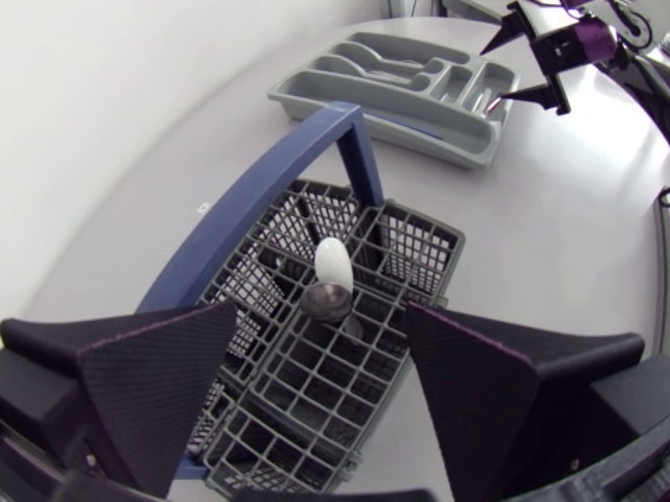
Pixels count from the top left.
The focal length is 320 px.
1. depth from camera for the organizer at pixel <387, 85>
Somewhere near 42.2 cm.
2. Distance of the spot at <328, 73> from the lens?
46.1 cm.
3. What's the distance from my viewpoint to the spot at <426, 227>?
Roughly 21.1 cm from the viewpoint.
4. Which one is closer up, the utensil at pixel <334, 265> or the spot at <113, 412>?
The spot at <113, 412>, I think.
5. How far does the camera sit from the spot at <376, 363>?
Approximately 17.2 cm.
